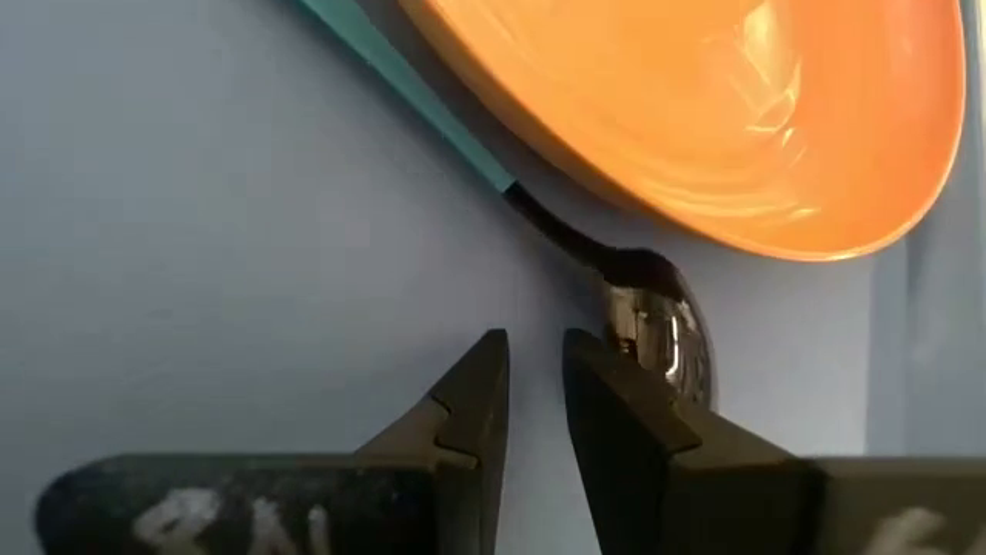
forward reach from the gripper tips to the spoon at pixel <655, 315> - 1.3 cm
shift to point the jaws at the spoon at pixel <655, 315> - 2.9 cm right and 0.5 cm up
